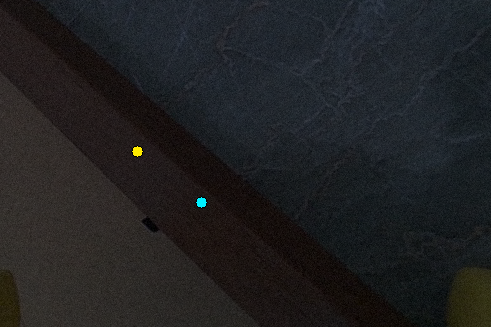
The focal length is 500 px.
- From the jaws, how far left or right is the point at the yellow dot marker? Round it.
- Left by 2 centimetres
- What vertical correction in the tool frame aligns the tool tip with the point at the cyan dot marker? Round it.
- Up by 1 centimetre
